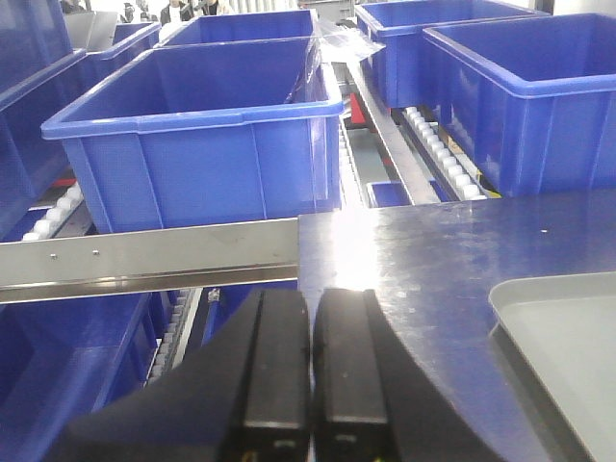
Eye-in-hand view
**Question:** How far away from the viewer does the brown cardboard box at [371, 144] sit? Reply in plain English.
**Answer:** I don't see a brown cardboard box.

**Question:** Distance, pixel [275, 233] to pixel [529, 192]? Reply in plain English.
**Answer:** Between pixel [275, 233] and pixel [529, 192], the distance is 33.2 cm.

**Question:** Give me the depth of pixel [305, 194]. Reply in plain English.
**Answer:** Pixel [305, 194] appears at a camera distance of 61.3 cm.

